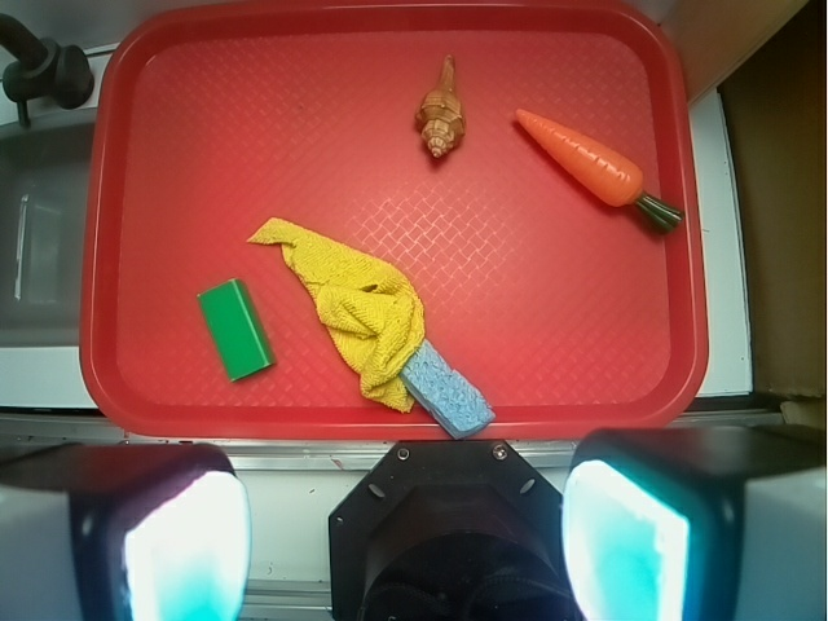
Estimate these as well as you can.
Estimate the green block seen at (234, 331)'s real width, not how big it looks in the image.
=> About 3.2 cm across.
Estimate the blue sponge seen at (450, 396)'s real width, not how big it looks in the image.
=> About 2.9 cm across.
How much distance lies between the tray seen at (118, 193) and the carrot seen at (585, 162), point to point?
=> Best guess: 31.6 cm.
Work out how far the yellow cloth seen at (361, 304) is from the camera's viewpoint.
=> Approximately 26.2 cm.
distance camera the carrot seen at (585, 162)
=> 26.8 cm from the camera.
